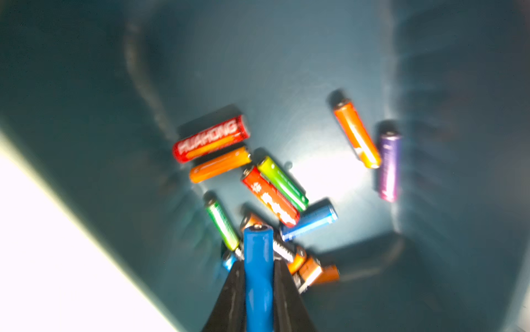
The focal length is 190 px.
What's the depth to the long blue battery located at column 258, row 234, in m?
The depth is 0.081 m.
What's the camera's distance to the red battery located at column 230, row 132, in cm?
10.9 cm.
